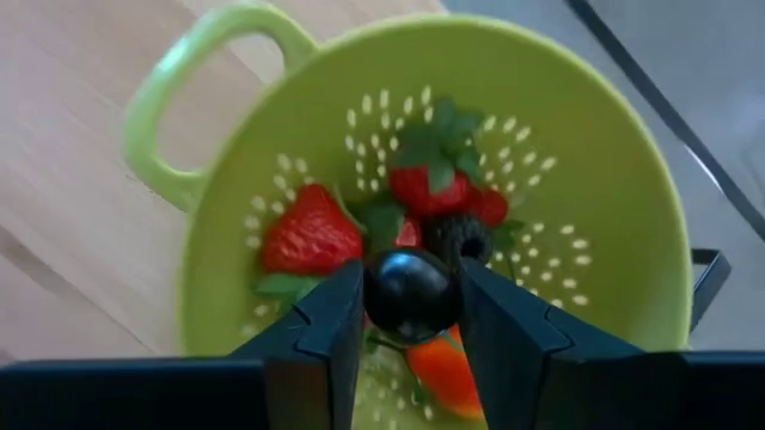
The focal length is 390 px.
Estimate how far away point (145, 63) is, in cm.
15.3
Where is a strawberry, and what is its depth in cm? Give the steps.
Position in the image: (312, 243)
Endpoints: (269, 270), (342, 213)
Size in the image = sqrt((342 - 269)^2 + (270 - 213)^2) = 93 px
Physical size ≈ 2.9 cm
Depth = focal length * physical size / size in the image = 390 * 2.9 / 93 = 12.2 cm
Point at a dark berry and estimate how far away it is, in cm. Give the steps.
Position in the image: (412, 299)
Endpoints: (412, 249), (412, 343)
Size in the image = 343 - 249 = 94 px
Physical size ≈ 2.3 cm
Depth = focal length * physical size / size in the image = 390 * 2.3 / 94 = 9.5 cm
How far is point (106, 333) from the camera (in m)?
0.147
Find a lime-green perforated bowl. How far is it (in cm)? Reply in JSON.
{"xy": [599, 257], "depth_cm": 14.5}
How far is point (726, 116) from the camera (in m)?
1.571
